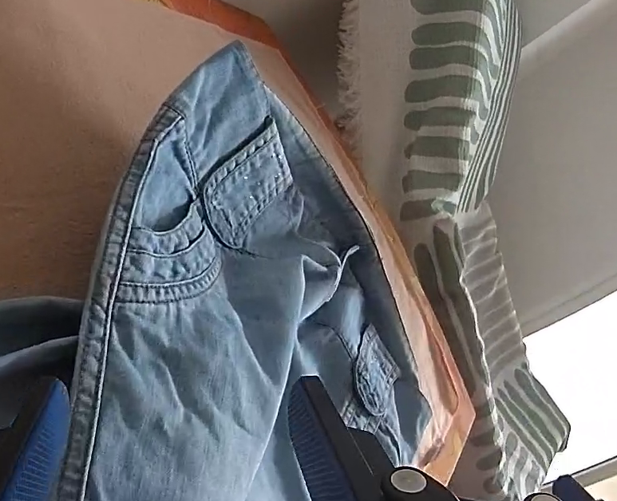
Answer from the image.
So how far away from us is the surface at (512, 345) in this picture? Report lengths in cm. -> It's roughly 99.7 cm from the lens.
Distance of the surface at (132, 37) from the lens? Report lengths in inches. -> The depth is 14.1 in.
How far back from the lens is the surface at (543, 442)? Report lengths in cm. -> About 87.8 cm.
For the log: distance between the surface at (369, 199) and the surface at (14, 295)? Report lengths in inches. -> 19.0 in or so.
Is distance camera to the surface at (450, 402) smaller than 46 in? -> yep
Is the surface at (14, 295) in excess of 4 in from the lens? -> yep
